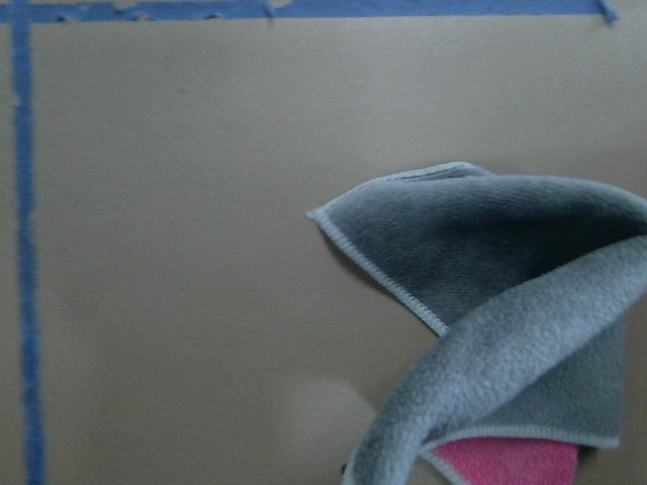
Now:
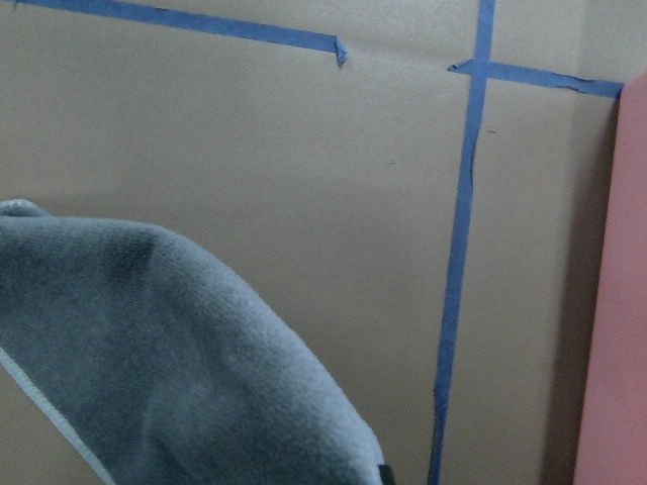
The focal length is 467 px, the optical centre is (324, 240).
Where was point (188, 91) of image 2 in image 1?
[464, 80]
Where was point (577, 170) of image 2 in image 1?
out of view
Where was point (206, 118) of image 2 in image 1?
[488, 105]
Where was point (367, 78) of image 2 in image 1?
[640, 34]
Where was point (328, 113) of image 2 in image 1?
[608, 78]
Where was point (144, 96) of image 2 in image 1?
[421, 93]
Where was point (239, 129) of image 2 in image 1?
[523, 111]
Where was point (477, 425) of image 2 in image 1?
out of view
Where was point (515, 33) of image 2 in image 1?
out of view
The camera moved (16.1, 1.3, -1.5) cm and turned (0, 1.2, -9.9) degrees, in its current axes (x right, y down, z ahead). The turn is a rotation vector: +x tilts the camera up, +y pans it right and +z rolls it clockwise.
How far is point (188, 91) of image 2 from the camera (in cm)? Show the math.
Match in image 1: (464, 80)
Lens distortion: small
Corrected for the turn = (464, 80) rotated by (0, -1.2, 9.9) degrees = (479, 106)
Parallax in x = 479 - 188 = 291 px
Pixels from centre = 479 - 324 = 155 px
Depth = (focal length × move right - pixels from centre × move ahead) / parallax = (467 × 16.1 - 155 × (-1.5)) / 291 = (7518.7 - (-232.5)) / 291 = 7751.2 / 291 = 26.6 cm
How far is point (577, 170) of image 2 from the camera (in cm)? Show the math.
Match in image 1: out of view, so can't triangulate
Depth ≈ 28.3 cm
